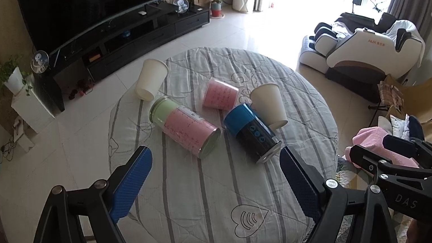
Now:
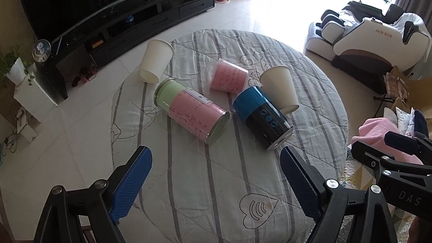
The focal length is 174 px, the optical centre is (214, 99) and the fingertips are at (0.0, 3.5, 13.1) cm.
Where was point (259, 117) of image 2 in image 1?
[249, 133]
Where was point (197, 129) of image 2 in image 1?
[190, 145]
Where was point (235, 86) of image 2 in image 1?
[226, 103]
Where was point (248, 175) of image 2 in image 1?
[239, 187]
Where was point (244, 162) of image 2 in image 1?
[235, 175]
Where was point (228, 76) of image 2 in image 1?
[219, 94]
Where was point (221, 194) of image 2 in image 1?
[213, 206]
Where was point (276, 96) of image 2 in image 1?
[265, 112]
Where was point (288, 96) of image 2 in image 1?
[277, 112]
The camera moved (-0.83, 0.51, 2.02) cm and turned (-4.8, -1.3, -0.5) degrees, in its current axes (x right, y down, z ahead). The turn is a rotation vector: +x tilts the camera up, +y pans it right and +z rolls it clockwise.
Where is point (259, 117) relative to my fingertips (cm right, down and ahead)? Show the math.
Match in image 1: (249, 133)
Lens distortion: small
Corrected for the turn = (249, 133) rotated by (4.8, 1.3, 0.5) degrees = (252, 119)
Parallax in x = 252 - 259 = -7 px, too small to triangulate
Depth by eye ~ 28.3 cm
Right of the camera ~ 7.6 cm
Down from the camera ~ 3.1 cm
From the fingertips = (right, down, depth) - fingertips = (7.6, 3.1, 28.3) - (0.0, 3.5, 13.1) = (7.6, -0.4, 15.2) cm
Is that point where the fingertips would close? no
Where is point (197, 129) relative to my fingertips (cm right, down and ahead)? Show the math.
Match in image 1: (190, 145)
Lens distortion: small
Corrected for the turn = (190, 145) rotated by (4.8, 1.3, 0.5) degrees = (194, 129)
Parallax in x = 194 - 197 = -3 px, too small to triangulate
Depth by eye ~ 27.6 cm
Right of the camera = (x - centre x) * depth / focal length = (197 - 214) * 27.6 / 174 = -2.7 cm
Down from the camera = (y - centre y) * depth / focal length = (129 - 99) * 27.6 / 174 = 4.8 cm
From the fingertips = (right, down, depth) - fingertips = (-2.7, 4.8, 27.6) - (0.0, 3.5, 13.1) = (-2.7, 1.3, 14.5) cm
Is that point where the fingertips would close? no
